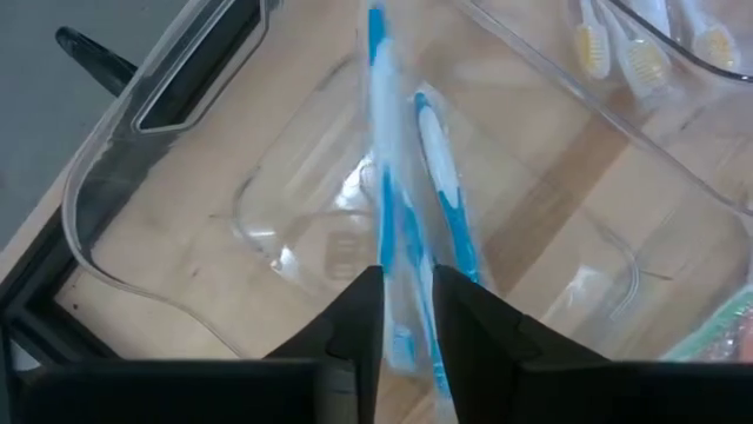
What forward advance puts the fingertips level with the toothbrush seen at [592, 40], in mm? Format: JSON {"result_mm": 148}
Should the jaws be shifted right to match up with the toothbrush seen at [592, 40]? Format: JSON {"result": true}
